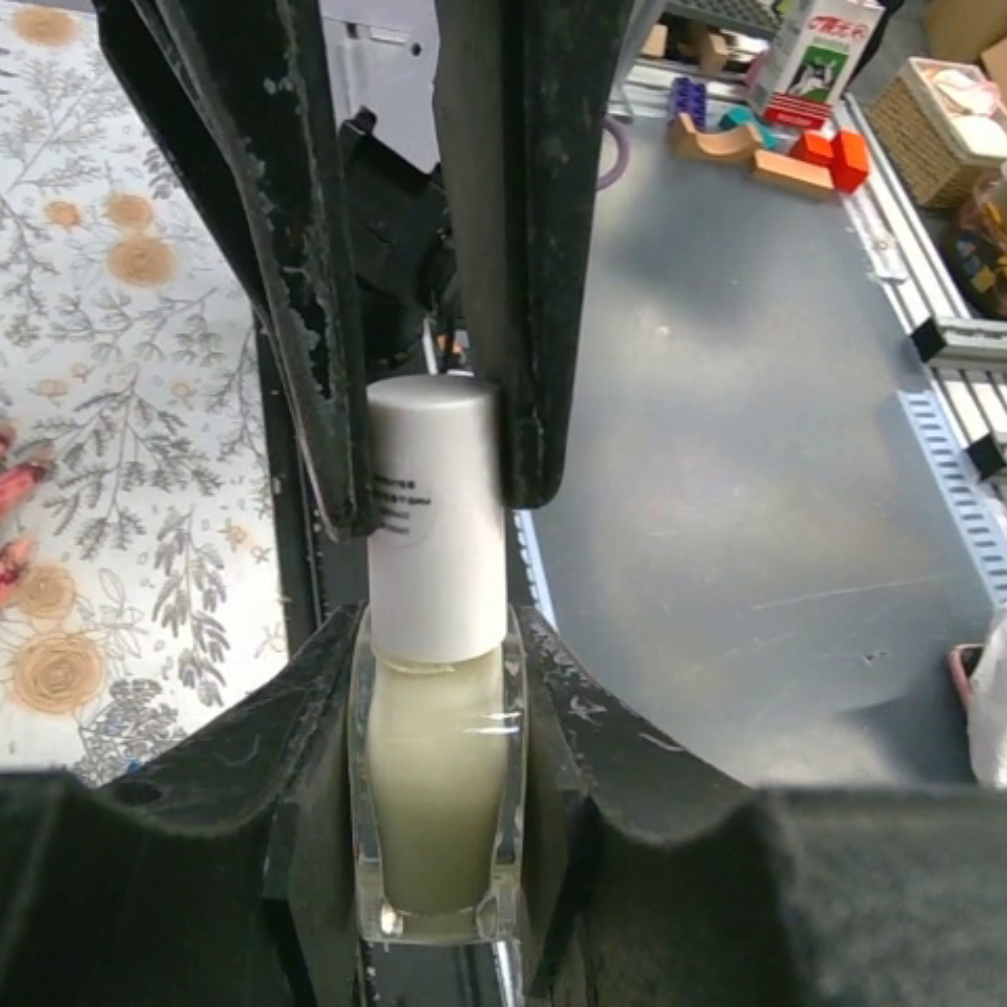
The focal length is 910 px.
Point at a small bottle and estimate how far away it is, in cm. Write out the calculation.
Position in the image: (439, 655)
Edge pixels: (427, 376), (441, 940)
Apparent size = √((441 − 427)² + (940 − 376)²) = 564 px
Real size ≈ 6.7 cm
Depth = focal length × real size / apparent size = 910 × 6.7 / 564 = 10.8 cm
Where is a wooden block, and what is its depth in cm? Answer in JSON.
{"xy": [779, 168], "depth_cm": 77.4}
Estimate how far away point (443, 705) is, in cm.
10.5
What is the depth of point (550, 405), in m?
0.096
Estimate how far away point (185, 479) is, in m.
0.487
